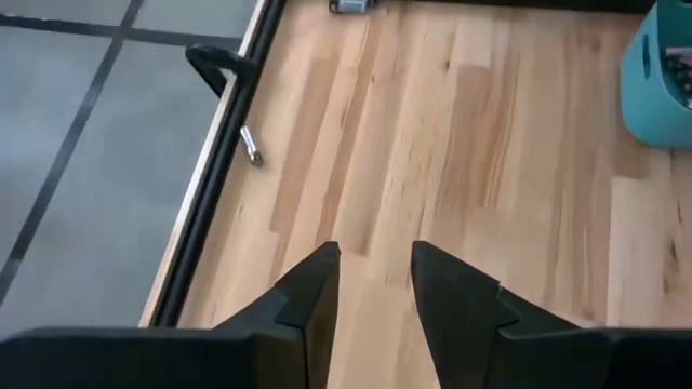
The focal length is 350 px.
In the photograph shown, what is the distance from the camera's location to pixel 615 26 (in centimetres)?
39.3

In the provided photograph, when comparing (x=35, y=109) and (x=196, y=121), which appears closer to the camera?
(x=196, y=121)

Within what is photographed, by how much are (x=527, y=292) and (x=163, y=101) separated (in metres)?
1.655

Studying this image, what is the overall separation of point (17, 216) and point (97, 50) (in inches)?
33.77

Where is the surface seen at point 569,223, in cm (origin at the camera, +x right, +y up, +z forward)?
(21.7, -2.5, 34.1)

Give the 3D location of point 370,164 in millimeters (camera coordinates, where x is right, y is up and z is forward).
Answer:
(25, 36, 390)

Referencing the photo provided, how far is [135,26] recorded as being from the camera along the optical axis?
1714 millimetres

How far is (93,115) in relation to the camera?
1.588 metres

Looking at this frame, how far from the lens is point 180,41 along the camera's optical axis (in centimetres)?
164.0

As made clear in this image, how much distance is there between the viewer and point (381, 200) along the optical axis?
377 millimetres

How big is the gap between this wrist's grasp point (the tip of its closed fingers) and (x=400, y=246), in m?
0.256

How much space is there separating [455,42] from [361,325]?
13.44 inches

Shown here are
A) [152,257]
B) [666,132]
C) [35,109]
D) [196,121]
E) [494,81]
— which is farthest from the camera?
[35,109]

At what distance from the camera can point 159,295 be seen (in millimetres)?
367

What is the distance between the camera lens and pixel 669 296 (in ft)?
1.016

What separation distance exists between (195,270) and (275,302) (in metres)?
0.358

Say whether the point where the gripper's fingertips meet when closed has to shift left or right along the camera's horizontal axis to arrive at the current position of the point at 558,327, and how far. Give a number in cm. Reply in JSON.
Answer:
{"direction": "right", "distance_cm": 2.5}

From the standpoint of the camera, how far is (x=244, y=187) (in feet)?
1.328

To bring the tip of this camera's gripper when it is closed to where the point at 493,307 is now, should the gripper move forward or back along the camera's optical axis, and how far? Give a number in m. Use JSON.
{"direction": "back", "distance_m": 0.044}

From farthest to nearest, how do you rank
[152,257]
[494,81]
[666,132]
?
1. [152,257]
2. [494,81]
3. [666,132]

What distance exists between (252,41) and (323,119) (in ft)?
0.473

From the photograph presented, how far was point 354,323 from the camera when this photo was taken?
344mm

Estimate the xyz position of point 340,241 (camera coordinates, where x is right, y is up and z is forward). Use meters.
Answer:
(-0.009, -0.046, 0.371)

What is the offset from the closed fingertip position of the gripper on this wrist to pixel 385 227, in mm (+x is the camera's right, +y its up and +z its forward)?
(29, -12, 258)

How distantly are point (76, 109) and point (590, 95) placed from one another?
78.34 inches

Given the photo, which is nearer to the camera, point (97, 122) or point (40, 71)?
point (97, 122)
